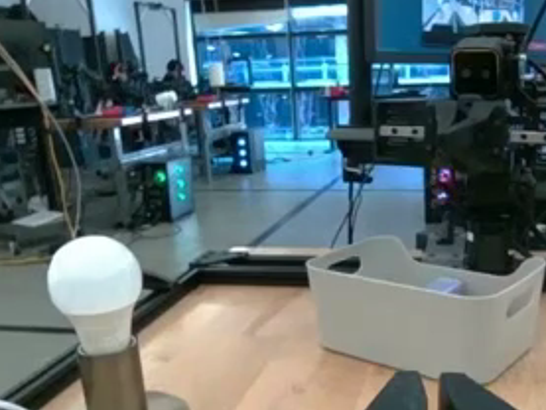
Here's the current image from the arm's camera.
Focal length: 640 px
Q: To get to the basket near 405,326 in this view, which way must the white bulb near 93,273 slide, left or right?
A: right
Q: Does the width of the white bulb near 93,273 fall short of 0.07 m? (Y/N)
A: Y
